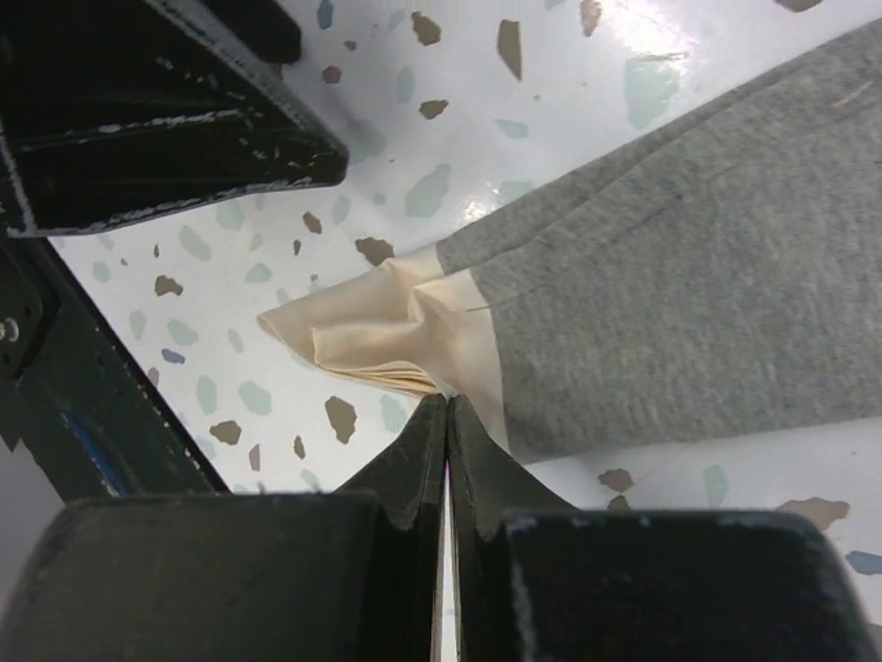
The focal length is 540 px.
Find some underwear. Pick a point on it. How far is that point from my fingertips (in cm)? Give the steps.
Where the fingertips would meet: pixel (446, 405), depth ≈ 14.9 cm
Underwear: pixel (689, 317), depth ≈ 15.8 cm
Ahead = object depth - fingertip depth = 15.8 - 14.9 = 0.9 cm
Right of the fingertips ≈ 7.1 cm
Down from the fingertips ≈ -2.4 cm
Distance = √(ahead² + right² + down²) = √(0.9² + 7.1² + (-2.4)²) = 7.5 cm
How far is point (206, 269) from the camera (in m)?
0.24
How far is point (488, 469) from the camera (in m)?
0.09
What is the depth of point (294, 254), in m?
0.22
